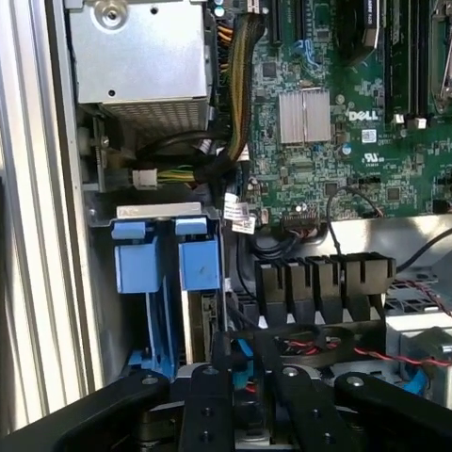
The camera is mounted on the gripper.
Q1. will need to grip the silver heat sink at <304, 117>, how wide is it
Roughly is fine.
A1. 0.04m

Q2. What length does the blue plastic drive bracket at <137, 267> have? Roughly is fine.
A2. 0.04m

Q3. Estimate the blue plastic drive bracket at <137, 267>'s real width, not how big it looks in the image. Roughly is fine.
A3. 0.02m

